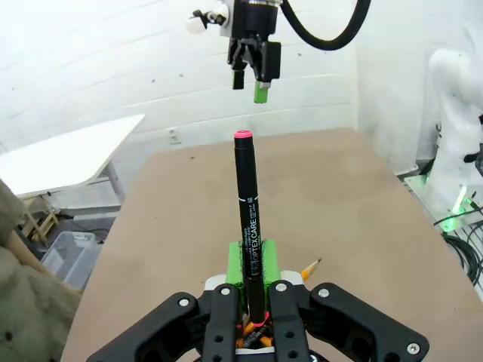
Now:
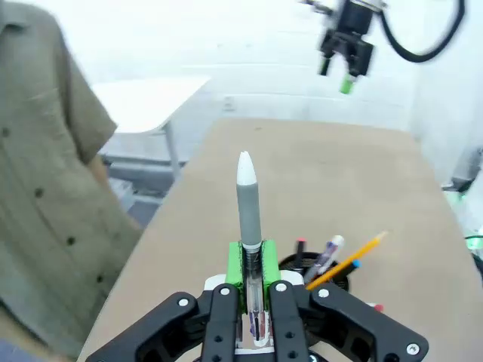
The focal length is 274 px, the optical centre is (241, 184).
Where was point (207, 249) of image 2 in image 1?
[146, 298]
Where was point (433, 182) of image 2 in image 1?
[389, 173]
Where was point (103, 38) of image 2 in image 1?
[42, 91]
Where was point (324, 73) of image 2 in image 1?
[241, 86]
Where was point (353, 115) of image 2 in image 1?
[300, 123]
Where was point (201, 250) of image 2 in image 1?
[139, 301]
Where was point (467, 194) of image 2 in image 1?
[430, 175]
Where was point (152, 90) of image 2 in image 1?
[90, 137]
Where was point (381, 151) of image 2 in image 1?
[326, 153]
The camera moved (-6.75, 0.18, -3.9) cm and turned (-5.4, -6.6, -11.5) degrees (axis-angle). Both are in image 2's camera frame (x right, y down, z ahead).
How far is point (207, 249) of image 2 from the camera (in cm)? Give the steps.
Match in image 1: (146, 298)
Lens distortion: too large to triangulate
Depth by eye ≈ 41.9 cm
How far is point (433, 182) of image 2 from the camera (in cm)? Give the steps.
Match in image 1: (389, 173)
Lens distortion: too large to triangulate
Depth by eye ≈ 52.1 cm
